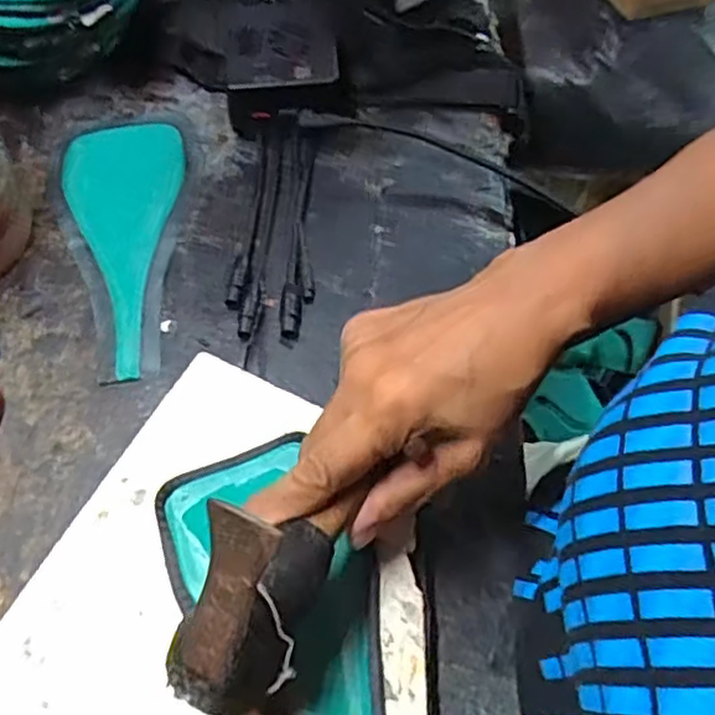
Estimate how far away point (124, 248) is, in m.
0.464
